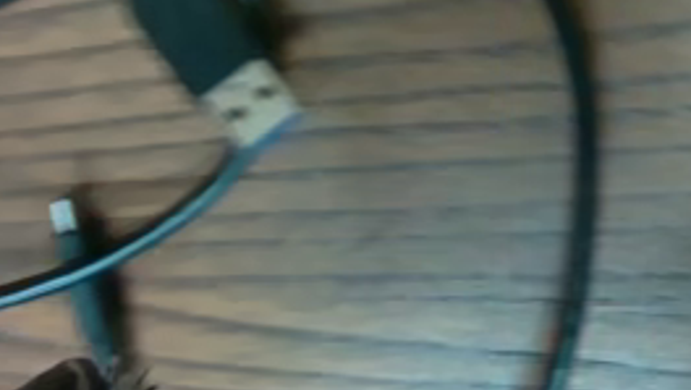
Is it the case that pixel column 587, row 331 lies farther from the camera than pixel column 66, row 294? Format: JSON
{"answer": false}
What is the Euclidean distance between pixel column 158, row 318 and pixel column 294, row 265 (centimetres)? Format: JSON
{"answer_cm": 3.5}
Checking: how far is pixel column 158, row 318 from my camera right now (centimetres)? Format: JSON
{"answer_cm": 19.6}
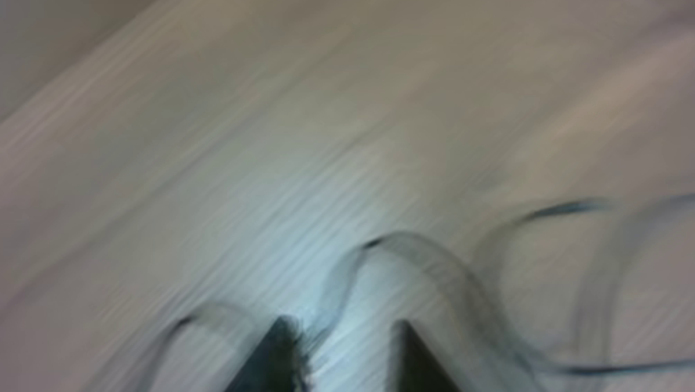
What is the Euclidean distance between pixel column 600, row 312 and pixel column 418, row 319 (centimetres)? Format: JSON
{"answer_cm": 14.9}
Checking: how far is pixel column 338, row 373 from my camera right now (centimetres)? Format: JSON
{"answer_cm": 37.9}
